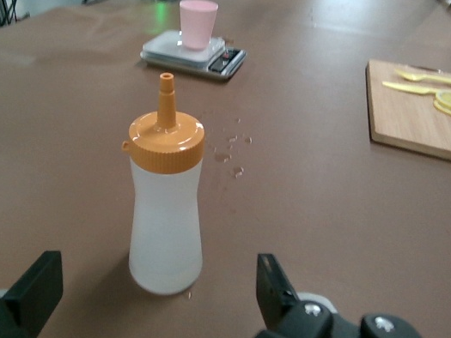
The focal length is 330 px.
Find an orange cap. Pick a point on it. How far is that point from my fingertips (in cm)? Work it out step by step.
Where the fingertips would meet: at (162, 259), depth ≈ 16.4 cm
Orange cap: at (166, 145), depth ≈ 21.9 cm
Ahead = object depth − fingertip depth = 21.9 − 16.4 = 5.5 cm
Right of the fingertips ≈ -0.1 cm
Down from the fingertips ≈ -5.5 cm
Straight-line distance = √(ahead² + right² + down²) = √(5.5² + (-0.1)² + (-5.5)²) = 7.8 cm
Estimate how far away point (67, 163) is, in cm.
44.1
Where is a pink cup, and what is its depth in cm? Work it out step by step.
Location: (198, 12)
Edges: (180, 24), (214, 24)
Apparent span = 214 − 180 = 34 px
Real span ≈ 6.7 cm
Depth = focal length × real span / apparent span = 330 × 6.7 / 34 = 65.0 cm
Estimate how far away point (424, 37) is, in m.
0.959
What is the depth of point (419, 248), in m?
0.354
